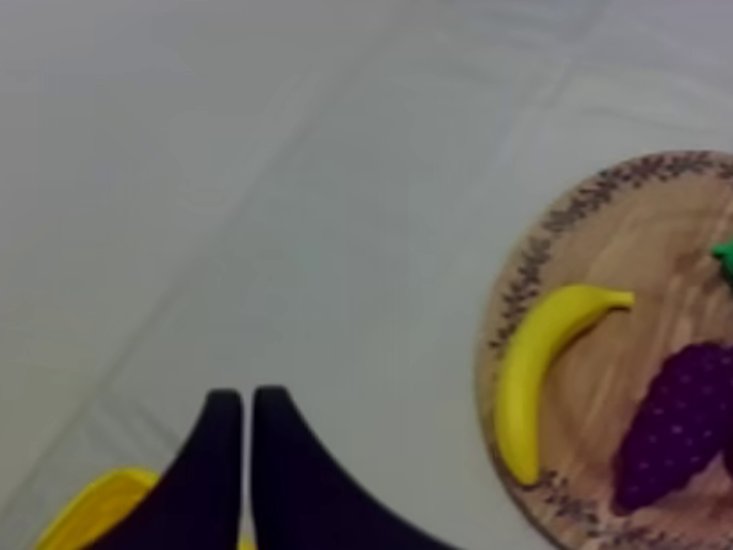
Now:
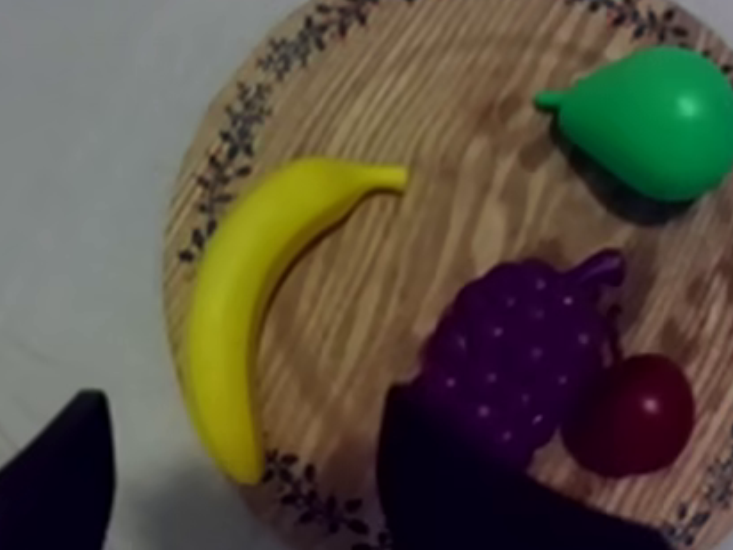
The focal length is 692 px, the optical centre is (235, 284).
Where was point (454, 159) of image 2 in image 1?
[661, 289]
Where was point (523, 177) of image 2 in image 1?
[704, 299]
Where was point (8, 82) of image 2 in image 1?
[363, 225]
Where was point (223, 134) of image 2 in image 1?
[520, 269]
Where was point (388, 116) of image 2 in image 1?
[622, 262]
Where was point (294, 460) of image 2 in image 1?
[555, 474]
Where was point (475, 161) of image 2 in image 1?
[674, 290]
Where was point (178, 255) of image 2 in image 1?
[489, 344]
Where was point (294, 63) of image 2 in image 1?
[566, 226]
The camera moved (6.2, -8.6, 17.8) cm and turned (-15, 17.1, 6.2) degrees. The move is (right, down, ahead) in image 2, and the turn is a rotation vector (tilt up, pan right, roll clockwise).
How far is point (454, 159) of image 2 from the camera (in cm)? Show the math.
In image 1: (661, 289)
Lens distortion: too large to triangulate
Depth ≈ 31.3 cm
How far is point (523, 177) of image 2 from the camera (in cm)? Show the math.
In image 1: (704, 299)
Lens distortion: too large to triangulate
Depth ≈ 30.1 cm
